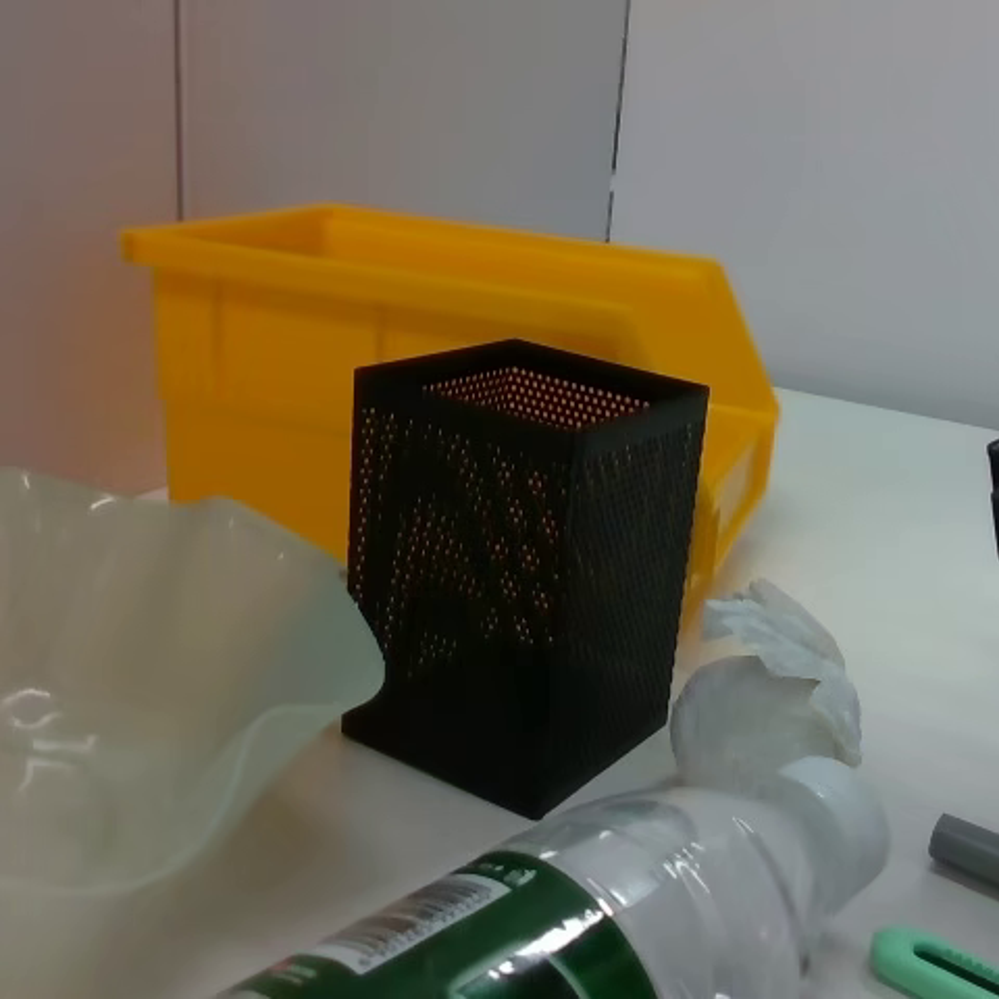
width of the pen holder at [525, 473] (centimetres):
9.5
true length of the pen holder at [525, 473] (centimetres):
13.5
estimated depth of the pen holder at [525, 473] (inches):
12.0
